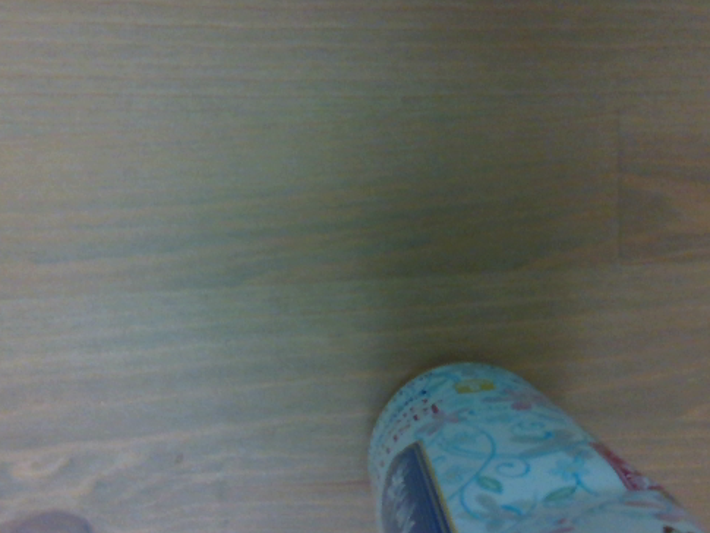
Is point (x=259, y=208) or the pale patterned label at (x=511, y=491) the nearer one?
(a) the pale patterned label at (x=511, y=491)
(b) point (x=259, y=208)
(a) the pale patterned label at (x=511, y=491)
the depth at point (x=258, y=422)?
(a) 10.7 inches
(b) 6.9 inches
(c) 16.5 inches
(a) 10.7 inches
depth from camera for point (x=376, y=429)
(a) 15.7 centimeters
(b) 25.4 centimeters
(b) 25.4 centimeters
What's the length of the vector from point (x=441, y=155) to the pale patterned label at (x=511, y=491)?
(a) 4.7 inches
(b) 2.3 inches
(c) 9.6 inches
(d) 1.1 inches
(a) 4.7 inches
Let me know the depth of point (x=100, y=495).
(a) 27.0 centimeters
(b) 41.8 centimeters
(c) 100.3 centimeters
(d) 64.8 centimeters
(a) 27.0 centimeters
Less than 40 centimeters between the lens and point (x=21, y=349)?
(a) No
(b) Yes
(b) Yes
